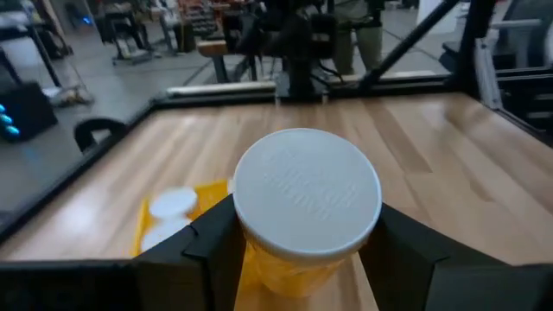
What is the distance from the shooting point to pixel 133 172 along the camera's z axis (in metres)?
0.467

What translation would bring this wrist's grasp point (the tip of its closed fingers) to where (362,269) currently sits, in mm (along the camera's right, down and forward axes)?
(71, 90, 161)

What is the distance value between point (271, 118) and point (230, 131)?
3.73 inches

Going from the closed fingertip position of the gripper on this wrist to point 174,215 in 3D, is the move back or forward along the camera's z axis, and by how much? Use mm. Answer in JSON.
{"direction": "forward", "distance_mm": 146}

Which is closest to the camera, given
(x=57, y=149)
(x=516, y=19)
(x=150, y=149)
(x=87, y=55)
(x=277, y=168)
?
(x=277, y=168)

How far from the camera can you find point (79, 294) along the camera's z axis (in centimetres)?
3.6

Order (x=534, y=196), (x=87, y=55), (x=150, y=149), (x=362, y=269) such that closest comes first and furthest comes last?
1. (x=362, y=269)
2. (x=534, y=196)
3. (x=150, y=149)
4. (x=87, y=55)

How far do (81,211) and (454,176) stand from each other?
0.519 meters

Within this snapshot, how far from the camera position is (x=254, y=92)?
0.709 m

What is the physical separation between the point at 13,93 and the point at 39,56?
1305 millimetres

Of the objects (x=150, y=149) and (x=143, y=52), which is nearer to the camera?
(x=150, y=149)

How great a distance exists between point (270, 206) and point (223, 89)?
0.720m

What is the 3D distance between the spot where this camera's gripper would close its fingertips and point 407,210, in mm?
269

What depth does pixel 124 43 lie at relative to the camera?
4.431 metres

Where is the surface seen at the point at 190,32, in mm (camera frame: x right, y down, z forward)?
(-1394, -1993, 4412)

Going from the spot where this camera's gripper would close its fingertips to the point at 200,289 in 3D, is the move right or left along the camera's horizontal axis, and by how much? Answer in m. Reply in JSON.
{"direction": "left", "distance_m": 0.027}

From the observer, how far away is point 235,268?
0.089 meters

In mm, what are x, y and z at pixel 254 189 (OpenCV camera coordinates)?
(-7, 10, 86)

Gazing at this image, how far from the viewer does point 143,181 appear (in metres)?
0.440

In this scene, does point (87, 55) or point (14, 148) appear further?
point (87, 55)

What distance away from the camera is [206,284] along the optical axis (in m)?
0.063

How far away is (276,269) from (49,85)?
4.937 m

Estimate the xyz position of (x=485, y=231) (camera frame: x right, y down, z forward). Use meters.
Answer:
(0.220, 0.078, 0.295)

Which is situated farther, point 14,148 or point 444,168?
point 14,148

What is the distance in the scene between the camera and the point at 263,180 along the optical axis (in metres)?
0.088

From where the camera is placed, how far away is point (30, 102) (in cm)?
282.8

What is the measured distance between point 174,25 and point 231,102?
4.405 m
